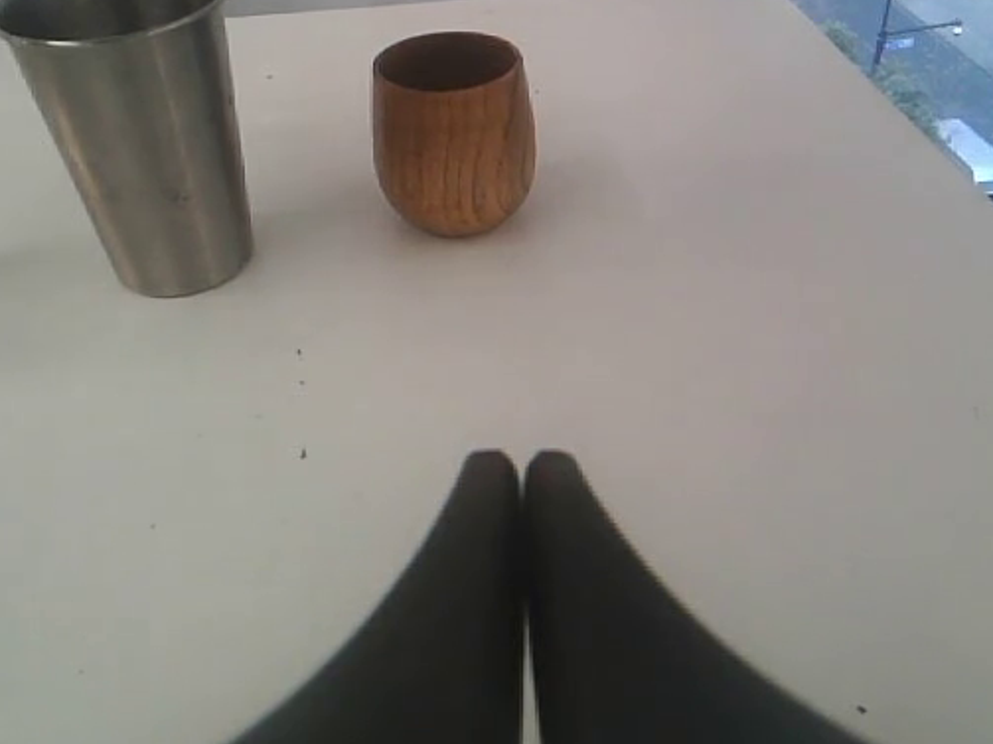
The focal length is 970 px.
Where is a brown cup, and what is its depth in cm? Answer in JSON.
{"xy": [453, 137], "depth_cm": 43.4}
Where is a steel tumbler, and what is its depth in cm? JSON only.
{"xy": [143, 137], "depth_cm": 38.6}
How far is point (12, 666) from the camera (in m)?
0.297
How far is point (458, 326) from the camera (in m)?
0.424
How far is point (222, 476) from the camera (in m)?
0.358
